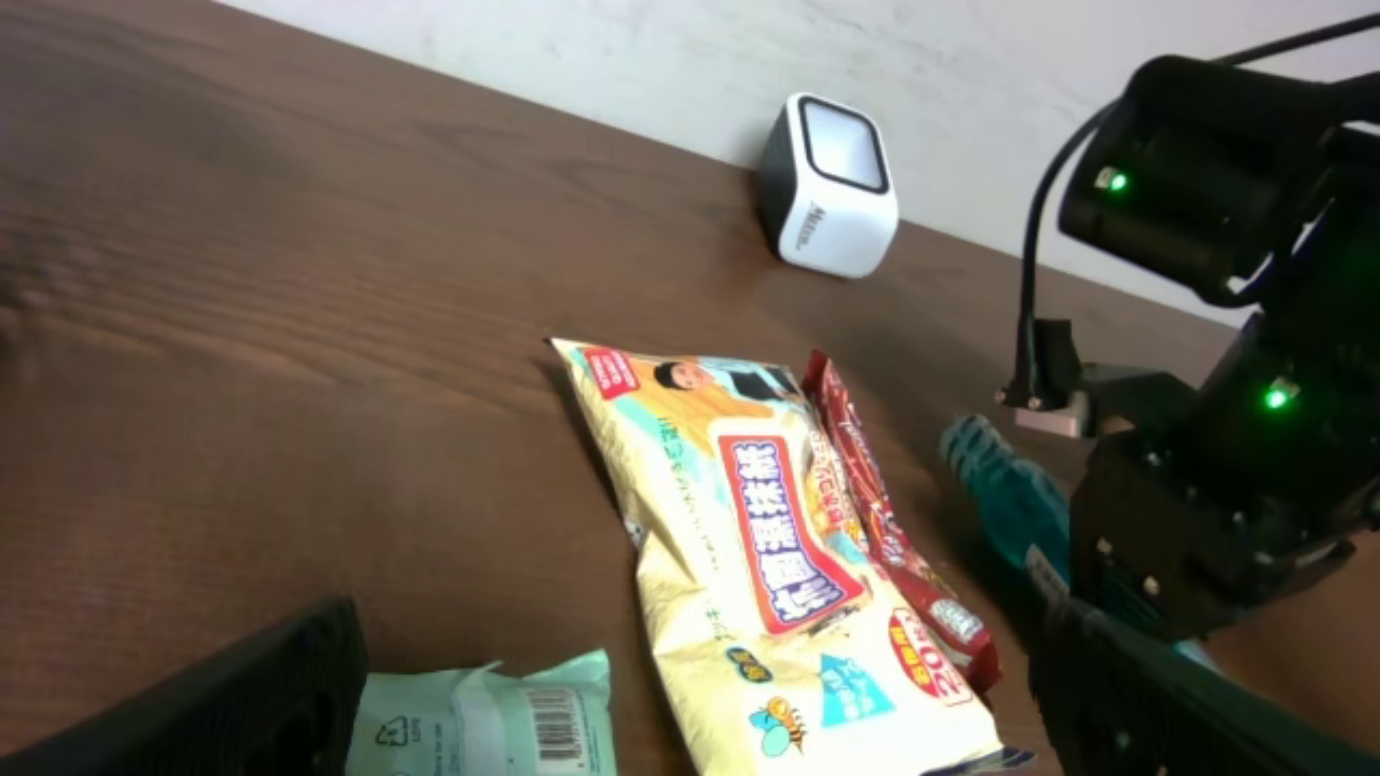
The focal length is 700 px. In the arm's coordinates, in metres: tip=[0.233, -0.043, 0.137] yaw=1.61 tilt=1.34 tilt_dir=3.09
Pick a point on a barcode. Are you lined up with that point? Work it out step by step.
Barcode: pixel (559, 729)
Where the gripper would land, going straight down: below the image
Gap right in the image ≈ 0.010 m
Gap up in the image ≈ 0.039 m
Image right, in the arm's axes = (cos(yaw), sin(yaw)) = (cos(1.61), sin(1.61)) = (-0.039, 0.999)
Image up, in the arm's axes = (-sin(yaw), cos(yaw)) = (-0.999, -0.039)
Move = gap right × image right + gap up × image up = 0.010 × (-0.039, 0.999) + 0.039 × (-0.999, -0.039) = (-0.039, 0.008) m
Target = tip + move = (0.233, -0.043) + (-0.039, 0.008) = (0.194, -0.035) m
Distance to move = √((-0.039)² + 0.008²) = 0.040 m
Lined up (within 0.02 m)? 0.040 ≥ 0.02, so no
